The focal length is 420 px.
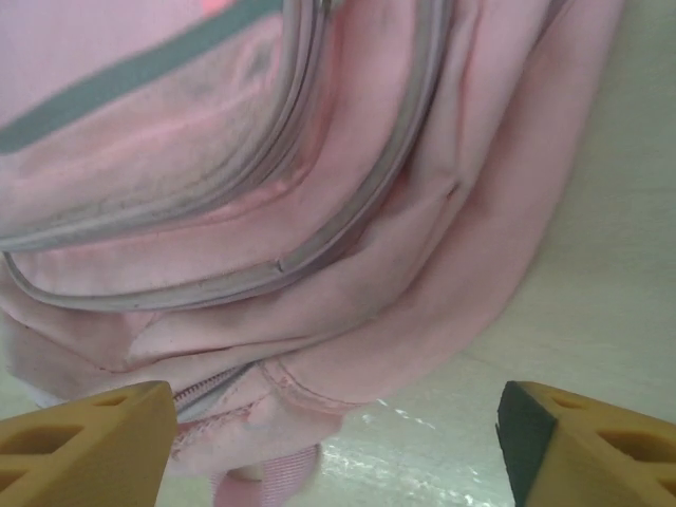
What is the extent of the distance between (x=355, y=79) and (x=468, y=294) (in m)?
0.08

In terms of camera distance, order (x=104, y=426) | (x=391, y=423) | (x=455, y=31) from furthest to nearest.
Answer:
1. (x=391, y=423)
2. (x=455, y=31)
3. (x=104, y=426)

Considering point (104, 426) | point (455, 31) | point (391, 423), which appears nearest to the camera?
point (104, 426)

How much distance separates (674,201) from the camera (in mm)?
131

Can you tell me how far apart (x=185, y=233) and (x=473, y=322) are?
4.21 inches

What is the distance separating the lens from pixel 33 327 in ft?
0.59

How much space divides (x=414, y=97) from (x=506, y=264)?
0.206 feet

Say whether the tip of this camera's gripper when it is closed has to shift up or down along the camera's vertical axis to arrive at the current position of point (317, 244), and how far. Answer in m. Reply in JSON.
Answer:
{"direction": "up", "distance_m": 0.036}

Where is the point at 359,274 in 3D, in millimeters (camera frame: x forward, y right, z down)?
(129, 7, 7)

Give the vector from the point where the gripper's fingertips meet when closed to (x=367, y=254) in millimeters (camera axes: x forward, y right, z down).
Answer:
(35, 9, -33)

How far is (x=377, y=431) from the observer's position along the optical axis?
17.3 cm

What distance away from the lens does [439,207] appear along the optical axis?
0.413 ft

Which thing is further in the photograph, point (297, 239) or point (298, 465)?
point (298, 465)

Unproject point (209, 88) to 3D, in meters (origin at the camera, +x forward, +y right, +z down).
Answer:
(0.142, -0.043, -0.056)

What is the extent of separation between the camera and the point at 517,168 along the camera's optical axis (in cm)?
13.4

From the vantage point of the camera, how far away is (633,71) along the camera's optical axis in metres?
0.14

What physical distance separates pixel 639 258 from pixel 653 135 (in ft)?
0.13

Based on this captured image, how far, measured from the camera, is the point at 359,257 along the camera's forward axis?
130mm

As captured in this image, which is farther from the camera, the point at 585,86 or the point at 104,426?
the point at 585,86

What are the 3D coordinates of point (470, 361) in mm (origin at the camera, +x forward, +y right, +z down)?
(157, 51, 42)

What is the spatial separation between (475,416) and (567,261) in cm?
6.6

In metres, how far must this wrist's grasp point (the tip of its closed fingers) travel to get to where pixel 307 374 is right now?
0.06

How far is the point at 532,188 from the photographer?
136 millimetres

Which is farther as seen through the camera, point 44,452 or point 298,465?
point 298,465

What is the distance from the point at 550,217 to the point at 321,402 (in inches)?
4.18

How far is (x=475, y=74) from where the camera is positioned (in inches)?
4.83

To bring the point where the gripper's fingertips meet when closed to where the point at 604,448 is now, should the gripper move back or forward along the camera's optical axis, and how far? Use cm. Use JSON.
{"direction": "back", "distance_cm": 3.0}
